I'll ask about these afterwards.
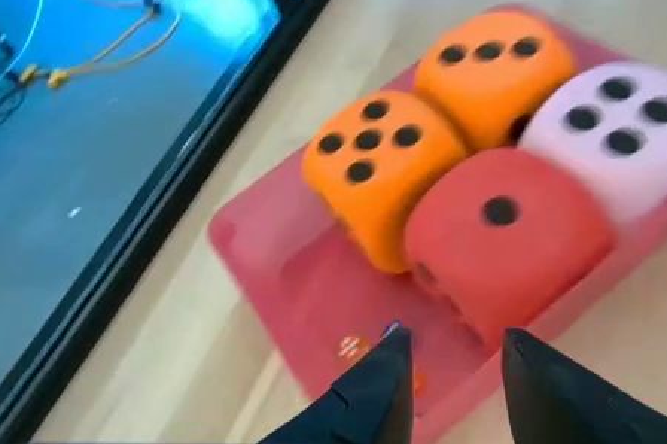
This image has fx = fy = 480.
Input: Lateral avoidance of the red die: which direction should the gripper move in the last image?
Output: Left
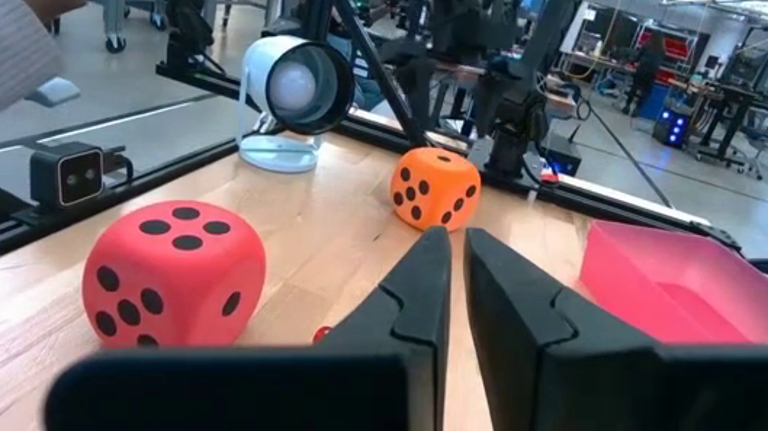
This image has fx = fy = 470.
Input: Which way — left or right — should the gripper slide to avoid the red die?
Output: Right
